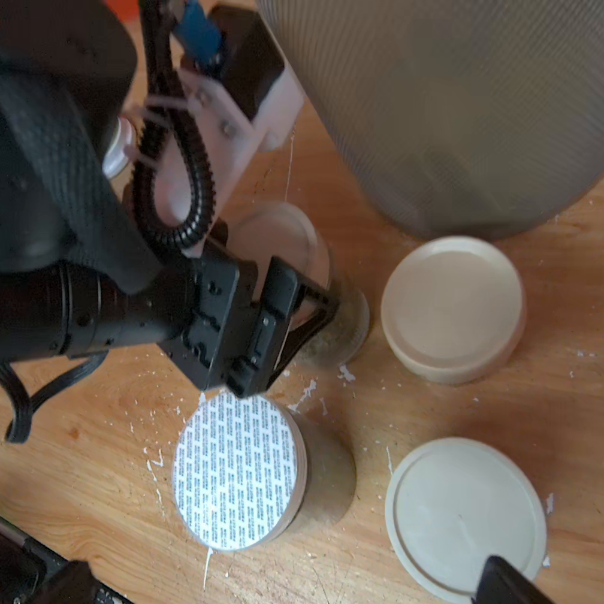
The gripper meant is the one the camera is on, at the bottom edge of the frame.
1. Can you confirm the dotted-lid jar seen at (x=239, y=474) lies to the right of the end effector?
No.
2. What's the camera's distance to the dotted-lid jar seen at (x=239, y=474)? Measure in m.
0.229 m.
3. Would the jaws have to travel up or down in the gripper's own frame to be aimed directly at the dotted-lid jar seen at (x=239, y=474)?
Down.
